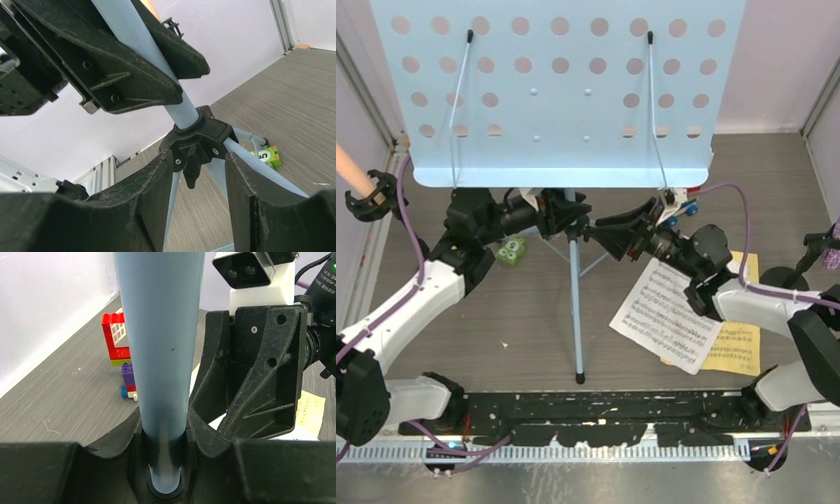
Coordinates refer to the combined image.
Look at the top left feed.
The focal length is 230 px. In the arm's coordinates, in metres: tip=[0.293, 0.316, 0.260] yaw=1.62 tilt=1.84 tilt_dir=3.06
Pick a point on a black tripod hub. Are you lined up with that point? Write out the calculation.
Black tripod hub: at (195, 133)
Spot straight below the gripper: (197, 156)
Error right in the picture ≈ 0.001 m
Error up in the picture ≈ 0.017 m
Picture right, in the arm's axes = (cos(yaw), sin(yaw)) = (cos(1.62), sin(1.62)) = (-0.049, 0.999)
Picture up, in the arm's axes = (-sin(yaw), cos(yaw)) = (-0.999, -0.049)
Move = error right * picture right + error up * picture up = 0.001 * (-0.049, 0.999) + 0.017 * (-0.999, -0.049) = (-0.017, 0.000) m
Target = tip + move = (0.293, 0.316) + (-0.017, 0.000) = (0.276, 0.316) m
Distance to move = sqrt((-0.017)^2 + 0.000^2) = 0.017 m
Lined up (within 0.02 m)? 0.017 < 0.02, so yes
